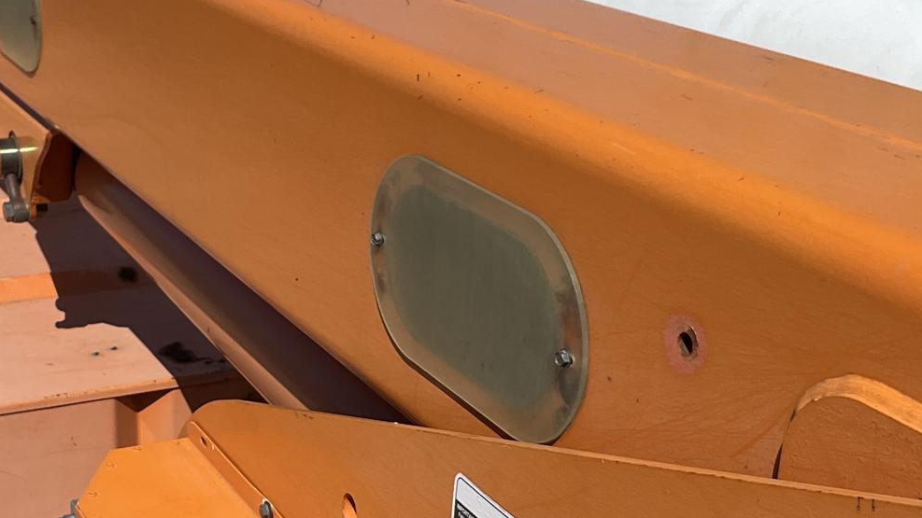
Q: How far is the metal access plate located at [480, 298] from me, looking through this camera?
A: 163.7 centimeters
